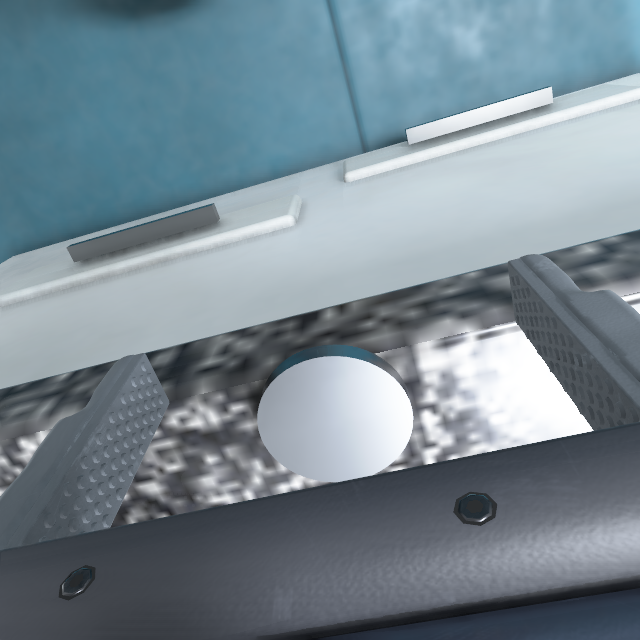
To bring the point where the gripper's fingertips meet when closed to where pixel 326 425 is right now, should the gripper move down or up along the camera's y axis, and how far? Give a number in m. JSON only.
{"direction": "down", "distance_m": 0.043}

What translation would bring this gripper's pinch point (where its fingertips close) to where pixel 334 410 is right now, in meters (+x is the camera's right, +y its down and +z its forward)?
(0.005, 0.035, 0.072)

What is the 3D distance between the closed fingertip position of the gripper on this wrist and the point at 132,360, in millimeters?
59

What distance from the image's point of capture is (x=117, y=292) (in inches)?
25.47

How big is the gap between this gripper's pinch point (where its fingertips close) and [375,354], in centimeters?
7.4

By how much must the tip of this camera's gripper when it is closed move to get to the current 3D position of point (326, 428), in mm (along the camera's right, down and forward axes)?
(1, 44, 76)

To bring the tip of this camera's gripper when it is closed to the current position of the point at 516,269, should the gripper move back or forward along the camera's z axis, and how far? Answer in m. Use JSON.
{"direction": "back", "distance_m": 0.019}

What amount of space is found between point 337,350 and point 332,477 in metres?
0.067

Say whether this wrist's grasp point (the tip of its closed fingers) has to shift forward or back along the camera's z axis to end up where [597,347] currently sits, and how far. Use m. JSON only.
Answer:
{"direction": "back", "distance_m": 0.058}

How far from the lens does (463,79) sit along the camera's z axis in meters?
1.004

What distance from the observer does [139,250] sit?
761mm

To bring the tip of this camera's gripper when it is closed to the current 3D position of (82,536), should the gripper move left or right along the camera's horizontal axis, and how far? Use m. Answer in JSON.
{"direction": "left", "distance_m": 0.035}

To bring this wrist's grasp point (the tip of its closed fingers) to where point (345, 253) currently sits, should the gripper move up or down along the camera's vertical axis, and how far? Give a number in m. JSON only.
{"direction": "up", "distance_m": 0.074}

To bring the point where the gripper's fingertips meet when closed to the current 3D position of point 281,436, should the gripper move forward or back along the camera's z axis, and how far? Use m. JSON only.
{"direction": "forward", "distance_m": 0.079}

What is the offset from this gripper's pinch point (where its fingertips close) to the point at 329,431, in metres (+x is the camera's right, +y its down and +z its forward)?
(0.003, 0.046, 0.077)

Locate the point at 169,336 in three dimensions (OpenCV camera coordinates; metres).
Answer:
(-0.137, 0.015, 0.465)

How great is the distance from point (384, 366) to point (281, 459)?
6.8cm

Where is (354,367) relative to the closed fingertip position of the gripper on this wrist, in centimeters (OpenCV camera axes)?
(1.3, 1.5, 6.1)

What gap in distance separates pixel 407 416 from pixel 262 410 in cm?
6.5

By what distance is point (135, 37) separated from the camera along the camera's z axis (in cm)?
98.8
